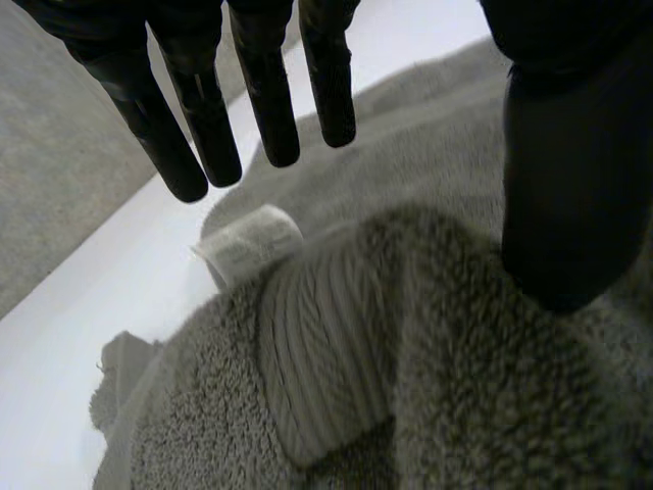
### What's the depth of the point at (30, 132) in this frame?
503 mm

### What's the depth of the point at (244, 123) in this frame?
543 mm

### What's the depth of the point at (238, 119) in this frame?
570 mm

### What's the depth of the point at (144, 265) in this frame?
397 mm

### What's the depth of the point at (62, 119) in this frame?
522 mm

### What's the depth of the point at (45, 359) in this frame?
368 mm

